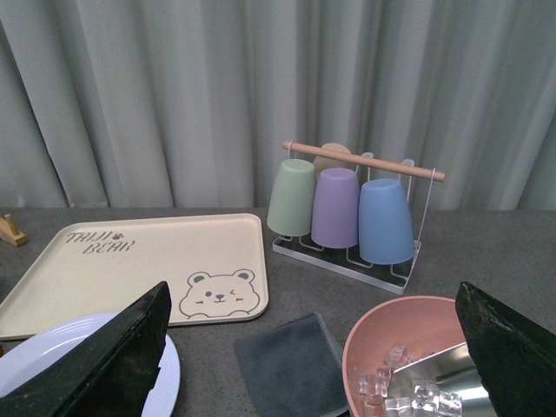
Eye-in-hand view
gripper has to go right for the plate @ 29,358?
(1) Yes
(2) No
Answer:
2
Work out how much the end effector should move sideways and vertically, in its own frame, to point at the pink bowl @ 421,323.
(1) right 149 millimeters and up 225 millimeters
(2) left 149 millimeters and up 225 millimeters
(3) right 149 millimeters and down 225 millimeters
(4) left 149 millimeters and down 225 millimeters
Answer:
3
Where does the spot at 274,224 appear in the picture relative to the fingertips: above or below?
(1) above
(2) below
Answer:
1
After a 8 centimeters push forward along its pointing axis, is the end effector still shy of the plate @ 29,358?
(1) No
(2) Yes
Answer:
2
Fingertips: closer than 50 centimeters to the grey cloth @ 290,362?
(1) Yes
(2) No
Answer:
1
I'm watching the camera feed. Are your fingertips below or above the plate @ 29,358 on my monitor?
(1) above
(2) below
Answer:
1
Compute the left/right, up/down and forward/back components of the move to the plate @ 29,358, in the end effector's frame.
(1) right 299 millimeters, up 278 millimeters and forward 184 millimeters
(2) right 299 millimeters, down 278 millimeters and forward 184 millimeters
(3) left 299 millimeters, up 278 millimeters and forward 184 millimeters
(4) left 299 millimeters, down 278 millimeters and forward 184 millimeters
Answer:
4
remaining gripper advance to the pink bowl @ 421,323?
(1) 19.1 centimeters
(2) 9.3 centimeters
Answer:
1
